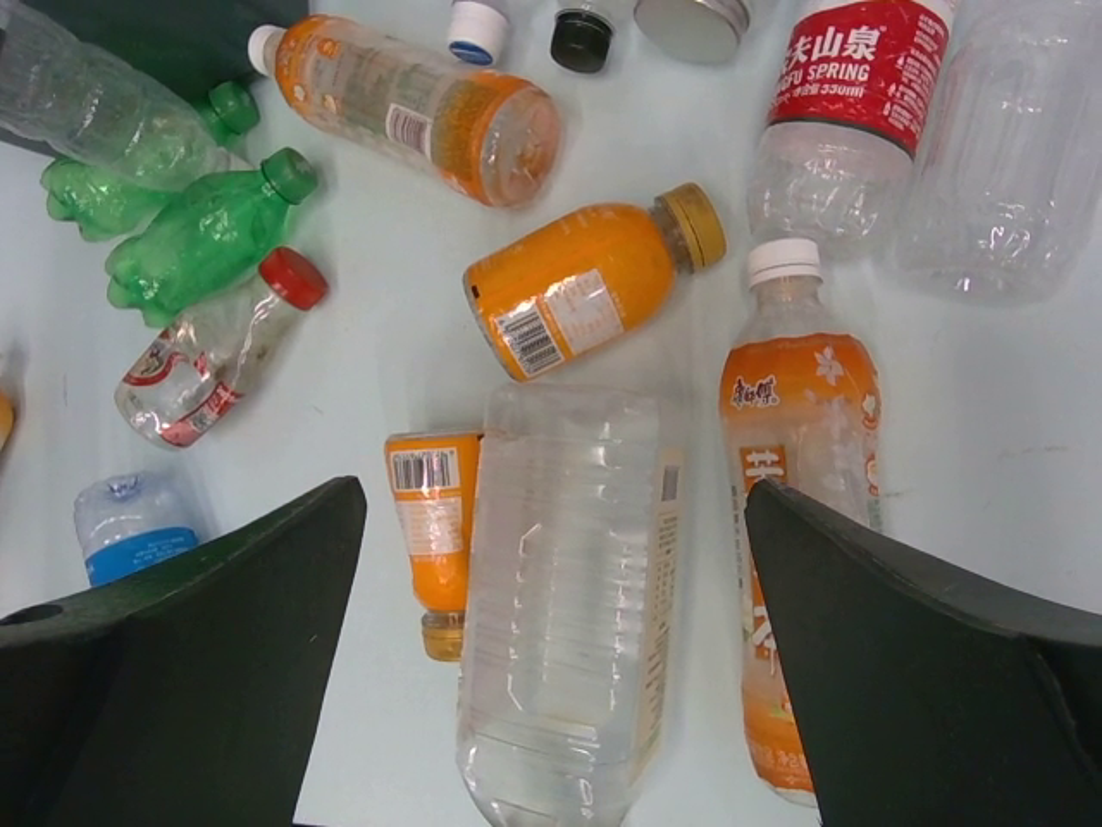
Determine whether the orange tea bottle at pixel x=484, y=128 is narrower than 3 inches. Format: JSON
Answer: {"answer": true}
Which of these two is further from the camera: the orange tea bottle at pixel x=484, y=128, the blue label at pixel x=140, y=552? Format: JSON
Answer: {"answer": "blue label"}
